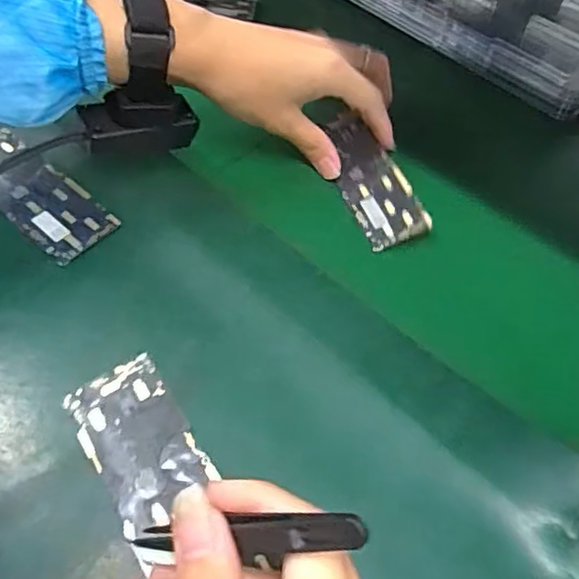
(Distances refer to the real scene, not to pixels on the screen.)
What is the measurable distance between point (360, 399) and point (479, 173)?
29.4 cm

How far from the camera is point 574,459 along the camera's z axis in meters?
0.298

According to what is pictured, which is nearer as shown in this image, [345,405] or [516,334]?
[345,405]

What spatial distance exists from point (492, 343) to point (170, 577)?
0.665 feet

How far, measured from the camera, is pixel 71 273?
0.354 metres

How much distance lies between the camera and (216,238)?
0.368 metres

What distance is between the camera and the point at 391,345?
1.088 feet

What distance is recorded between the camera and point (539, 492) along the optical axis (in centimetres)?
28.8

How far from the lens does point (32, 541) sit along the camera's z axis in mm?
287

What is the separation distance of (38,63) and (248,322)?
17.6 centimetres

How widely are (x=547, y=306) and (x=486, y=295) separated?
0.039 m

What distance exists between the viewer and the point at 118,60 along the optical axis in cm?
34.4

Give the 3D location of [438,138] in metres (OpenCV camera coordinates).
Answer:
(0.140, -0.141, 0.527)

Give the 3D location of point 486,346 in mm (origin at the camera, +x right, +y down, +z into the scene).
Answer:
(113, 32, 339)

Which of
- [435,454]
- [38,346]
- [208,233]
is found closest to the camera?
[435,454]

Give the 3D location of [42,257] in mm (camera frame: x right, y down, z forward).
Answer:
(-146, -20, 358)

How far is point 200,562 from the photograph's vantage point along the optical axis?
209mm

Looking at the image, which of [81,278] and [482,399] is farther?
[81,278]

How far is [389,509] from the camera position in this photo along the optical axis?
11.20 inches

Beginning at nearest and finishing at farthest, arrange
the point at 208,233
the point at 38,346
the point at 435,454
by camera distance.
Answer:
the point at 435,454 < the point at 38,346 < the point at 208,233

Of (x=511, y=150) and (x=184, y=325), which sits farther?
(x=511, y=150)

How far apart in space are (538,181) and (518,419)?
258 millimetres

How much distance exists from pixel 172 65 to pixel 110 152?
9.0cm
